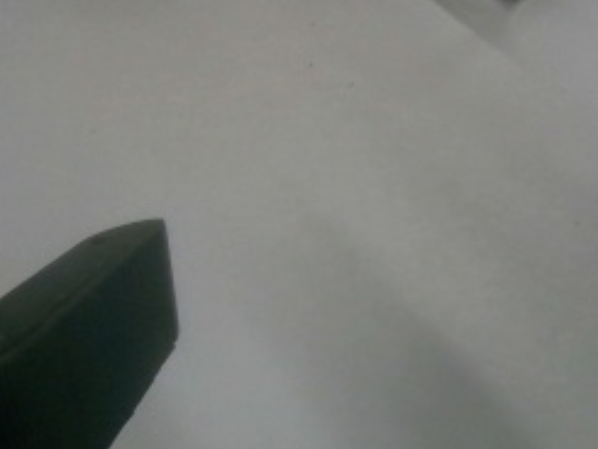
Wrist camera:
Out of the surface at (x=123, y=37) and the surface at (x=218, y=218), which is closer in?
surface at (x=218, y=218)

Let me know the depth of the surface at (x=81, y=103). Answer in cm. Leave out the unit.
20.9

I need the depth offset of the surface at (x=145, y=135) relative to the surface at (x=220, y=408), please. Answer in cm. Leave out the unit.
4.2

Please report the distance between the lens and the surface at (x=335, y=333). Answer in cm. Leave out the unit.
16.2

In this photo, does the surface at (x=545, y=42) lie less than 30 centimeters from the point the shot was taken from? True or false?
True

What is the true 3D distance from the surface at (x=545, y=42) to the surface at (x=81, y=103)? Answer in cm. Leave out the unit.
18.1

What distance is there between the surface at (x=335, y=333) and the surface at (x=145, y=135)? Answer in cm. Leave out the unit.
10.0

